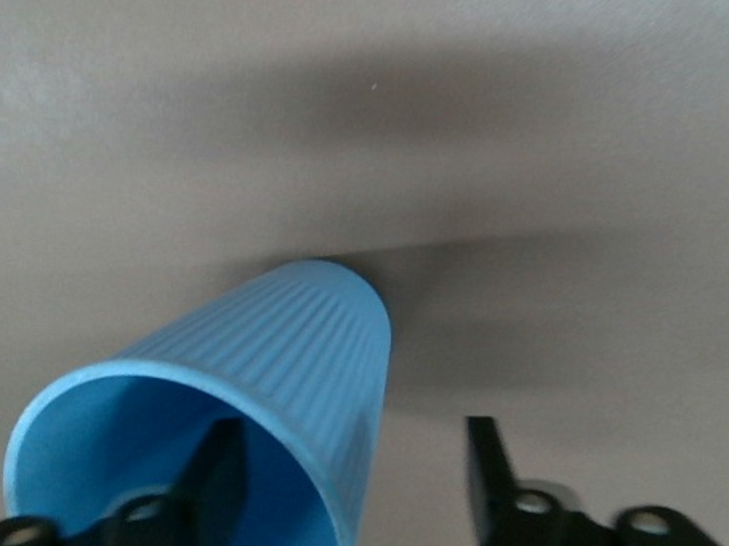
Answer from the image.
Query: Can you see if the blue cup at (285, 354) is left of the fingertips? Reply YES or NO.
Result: YES
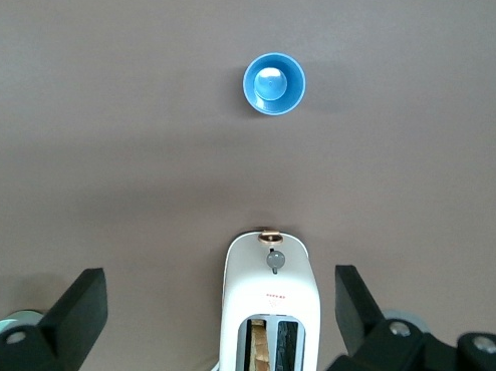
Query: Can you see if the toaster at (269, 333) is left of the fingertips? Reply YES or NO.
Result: NO
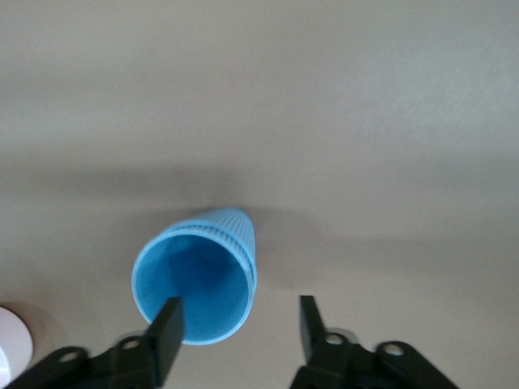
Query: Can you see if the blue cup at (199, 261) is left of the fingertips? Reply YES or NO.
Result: YES
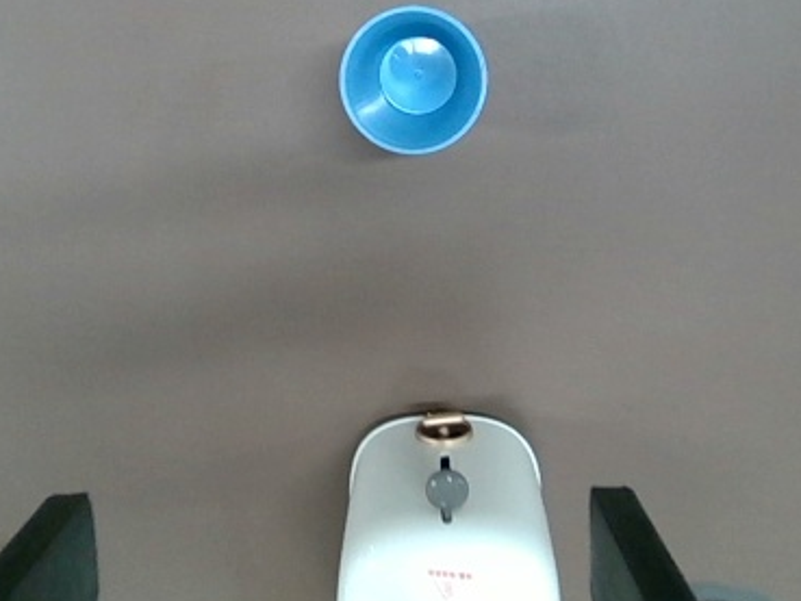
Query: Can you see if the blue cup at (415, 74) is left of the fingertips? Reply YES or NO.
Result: NO
